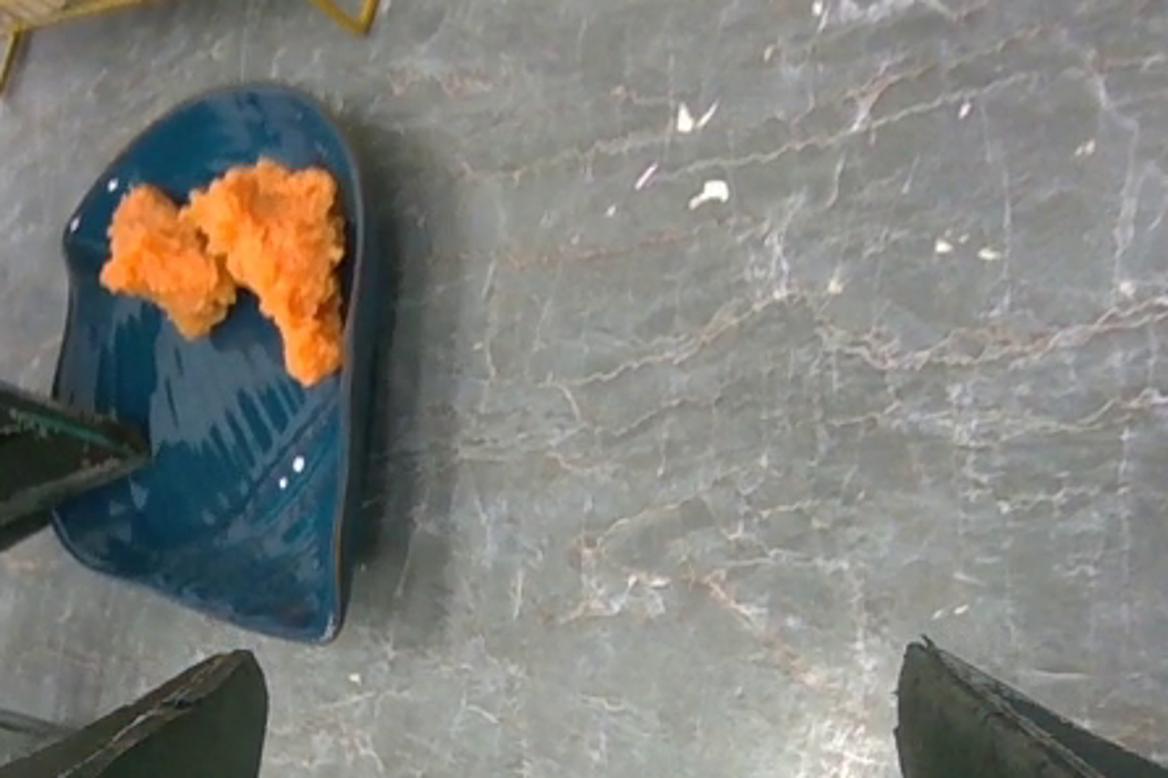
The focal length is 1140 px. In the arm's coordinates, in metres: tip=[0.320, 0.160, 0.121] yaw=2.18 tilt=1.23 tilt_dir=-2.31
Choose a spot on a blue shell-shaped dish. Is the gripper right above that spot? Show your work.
Blue shell-shaped dish: pixel (218, 527)
Spot straight below the gripper: (866, 745)
Gap right in the picture ≈ -0.206 m
Gap up in the picture ≈ 0.081 m
Picture right, in the arm's axes = (cos(yaw), sin(yaw)) = (cos(2.18), sin(2.18)) = (-0.572, 0.820)
Picture up, in the arm's axes = (-sin(yaw), cos(yaw)) = (-0.820, -0.572)
Move = gap right * picture right + gap up * picture up = -0.206 * (-0.572, 0.820) + 0.081 * (-0.820, -0.572) = (0.051, -0.215) m
Goal = tip + move = (0.320, 0.160) + (0.051, -0.215) = (0.371, -0.055) m
Distance to move = sqrt(0.051^2 + (-0.215)^2) = 0.221 m
Lined up (within 0.02 m)? 0.221 >= 0.02, so no
